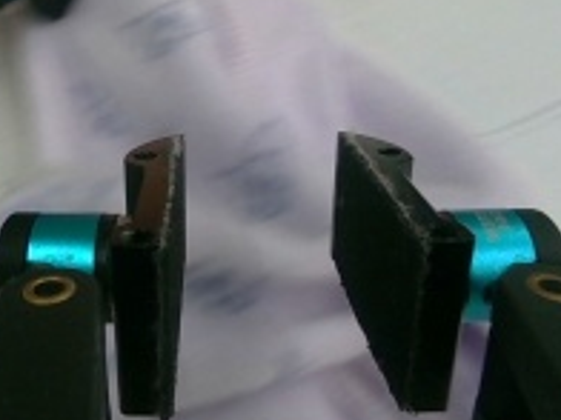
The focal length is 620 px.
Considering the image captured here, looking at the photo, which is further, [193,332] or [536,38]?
[536,38]

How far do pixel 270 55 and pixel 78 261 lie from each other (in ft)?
0.645

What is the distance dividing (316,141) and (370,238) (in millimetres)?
142

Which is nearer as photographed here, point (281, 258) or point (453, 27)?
point (281, 258)

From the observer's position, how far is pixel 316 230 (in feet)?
0.710

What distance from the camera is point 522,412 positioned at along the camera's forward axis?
0.075 m

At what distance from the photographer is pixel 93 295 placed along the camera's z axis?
69mm

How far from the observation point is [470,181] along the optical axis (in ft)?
0.774

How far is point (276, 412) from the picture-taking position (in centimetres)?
18.2

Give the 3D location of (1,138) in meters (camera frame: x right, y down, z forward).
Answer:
(-0.105, -0.027, 0.221)

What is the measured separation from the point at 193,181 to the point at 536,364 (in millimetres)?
167

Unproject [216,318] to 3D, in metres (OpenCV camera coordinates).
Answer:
(-0.021, 0.034, 0.194)

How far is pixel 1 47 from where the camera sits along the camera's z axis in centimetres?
24.7

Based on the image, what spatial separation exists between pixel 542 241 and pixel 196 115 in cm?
17.0

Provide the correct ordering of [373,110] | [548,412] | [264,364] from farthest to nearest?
1. [373,110]
2. [264,364]
3. [548,412]

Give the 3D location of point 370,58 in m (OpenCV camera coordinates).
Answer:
(0.037, -0.064, 0.266)

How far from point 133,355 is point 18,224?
24 millimetres

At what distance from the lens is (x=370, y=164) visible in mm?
100

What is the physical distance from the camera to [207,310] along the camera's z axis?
19.5 centimetres

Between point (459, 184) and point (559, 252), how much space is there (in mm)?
152

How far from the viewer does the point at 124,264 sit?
77 mm

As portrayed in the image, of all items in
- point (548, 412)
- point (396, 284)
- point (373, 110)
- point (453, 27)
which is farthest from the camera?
point (453, 27)

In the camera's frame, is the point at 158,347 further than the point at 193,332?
No
